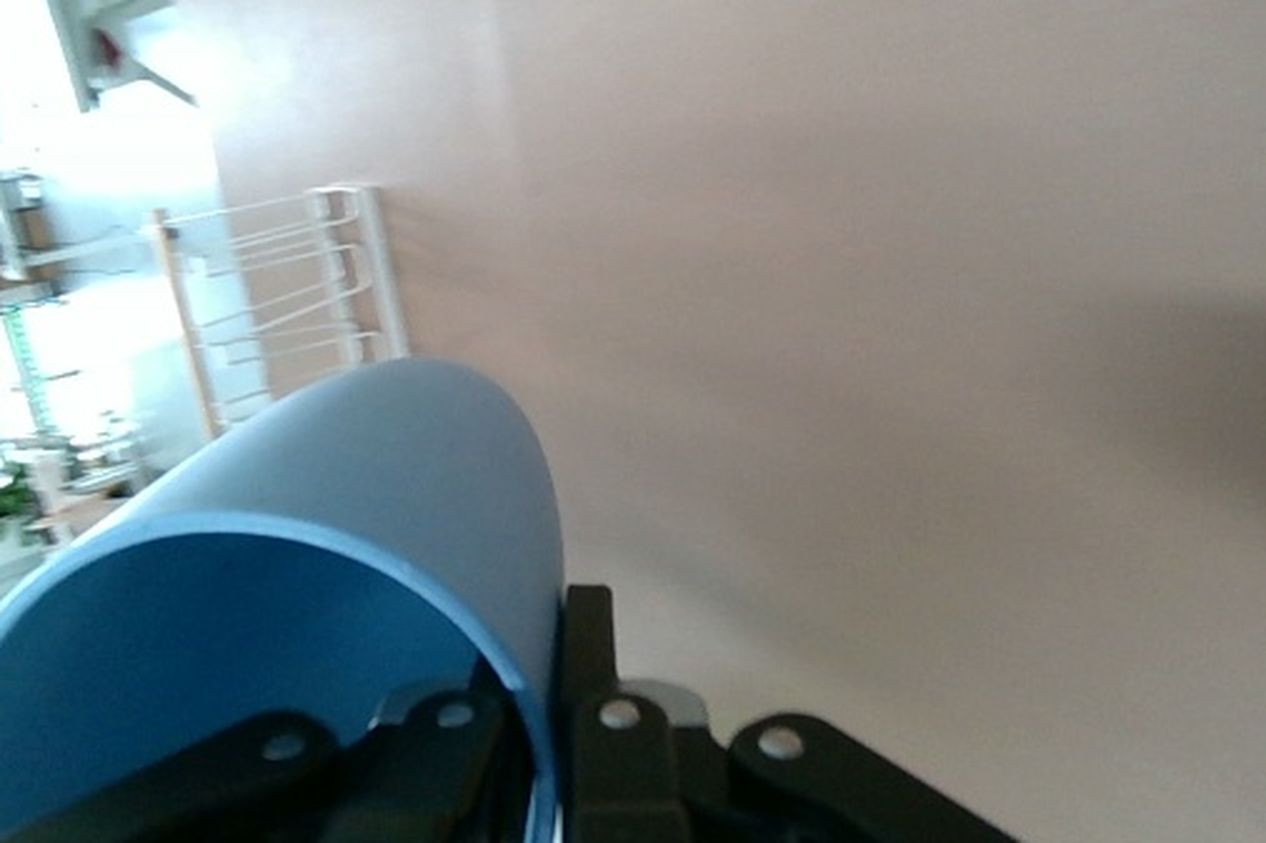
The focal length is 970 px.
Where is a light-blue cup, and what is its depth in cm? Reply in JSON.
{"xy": [361, 544], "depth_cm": 11.6}
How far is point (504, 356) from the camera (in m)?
0.76
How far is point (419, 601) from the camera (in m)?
0.20
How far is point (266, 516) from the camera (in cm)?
11.4
